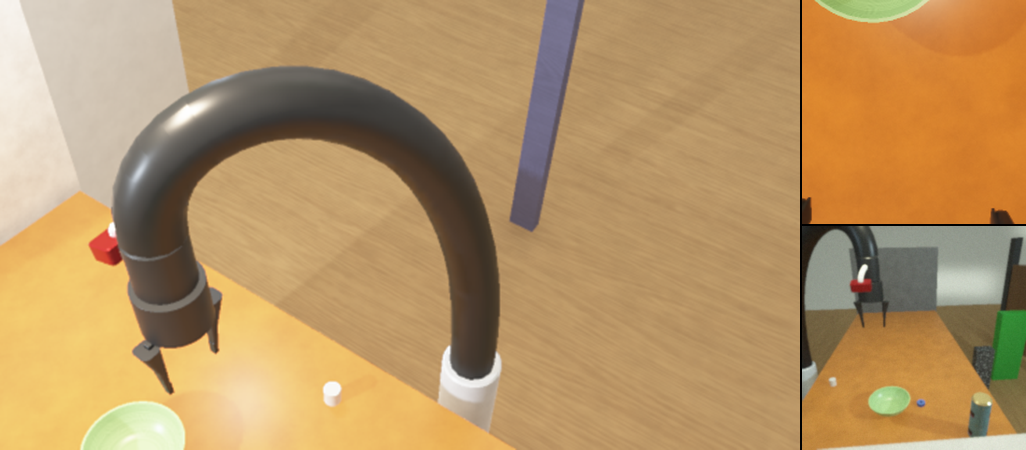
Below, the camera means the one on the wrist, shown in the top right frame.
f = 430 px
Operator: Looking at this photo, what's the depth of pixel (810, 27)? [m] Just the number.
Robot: 0.398
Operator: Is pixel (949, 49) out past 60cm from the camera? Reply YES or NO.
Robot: NO
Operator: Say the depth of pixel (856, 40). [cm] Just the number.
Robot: 40.0
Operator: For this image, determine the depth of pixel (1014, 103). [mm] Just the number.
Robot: 409
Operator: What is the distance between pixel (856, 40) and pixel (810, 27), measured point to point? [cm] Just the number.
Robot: 4.3
